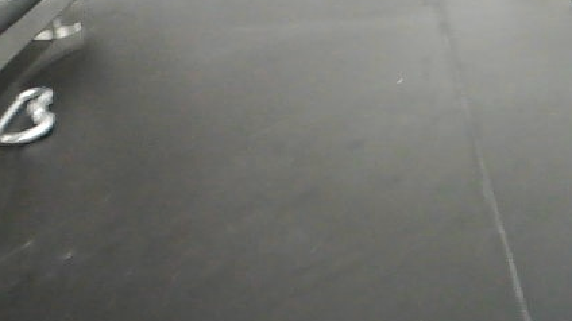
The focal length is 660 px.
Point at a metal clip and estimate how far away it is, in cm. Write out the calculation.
Pixel: (35, 100)
Edge pixels: (2, 116), (54, 116)
Apparent size = 54 − 2 = 52 px
Real size ≈ 4.4 cm
Distance = focal length × real size ÷ apparent size = 660 × 4.4 ÷ 52 = 55.8 cm
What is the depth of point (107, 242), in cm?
39.6
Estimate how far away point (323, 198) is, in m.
0.425
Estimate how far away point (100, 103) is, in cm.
56.4
